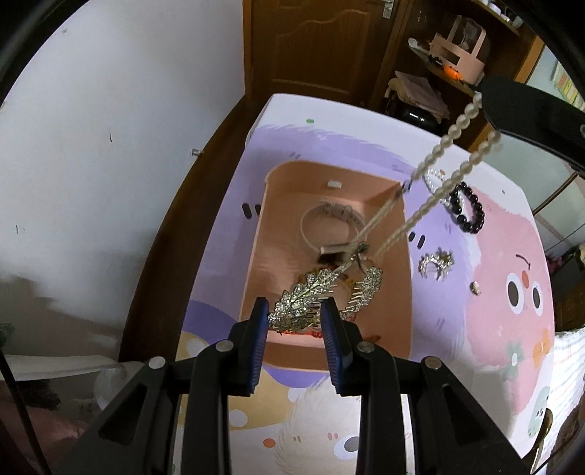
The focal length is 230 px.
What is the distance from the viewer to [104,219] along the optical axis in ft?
1.676

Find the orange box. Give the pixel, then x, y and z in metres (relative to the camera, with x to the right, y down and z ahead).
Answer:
(408, 292), at (0.094, 0.036, 0.161)

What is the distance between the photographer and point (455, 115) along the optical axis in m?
0.760

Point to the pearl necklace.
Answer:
(437, 150)

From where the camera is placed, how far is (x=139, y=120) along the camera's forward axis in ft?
1.725

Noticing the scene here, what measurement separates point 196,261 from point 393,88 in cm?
138.2

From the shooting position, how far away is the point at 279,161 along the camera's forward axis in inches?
10.40

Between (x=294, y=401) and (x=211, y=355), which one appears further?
(x=294, y=401)

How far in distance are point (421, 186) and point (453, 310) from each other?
17.3 centimetres

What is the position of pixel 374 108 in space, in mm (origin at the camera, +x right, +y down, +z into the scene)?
(562, -942, 1229)

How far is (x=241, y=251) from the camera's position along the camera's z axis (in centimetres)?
21.3

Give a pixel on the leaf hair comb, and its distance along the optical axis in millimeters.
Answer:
(304, 298), 126 millimeters

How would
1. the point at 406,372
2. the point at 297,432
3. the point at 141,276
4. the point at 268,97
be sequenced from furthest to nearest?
the point at 268,97 > the point at 141,276 > the point at 297,432 > the point at 406,372

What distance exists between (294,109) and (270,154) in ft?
0.394

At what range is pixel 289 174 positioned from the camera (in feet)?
0.687

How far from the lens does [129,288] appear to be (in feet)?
2.295

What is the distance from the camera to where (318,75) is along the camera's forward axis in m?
1.141

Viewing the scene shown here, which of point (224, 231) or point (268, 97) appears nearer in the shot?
point (224, 231)

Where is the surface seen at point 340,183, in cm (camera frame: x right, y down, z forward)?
(5.1, -6.6, 22.0)

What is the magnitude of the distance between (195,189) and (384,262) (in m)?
1.046
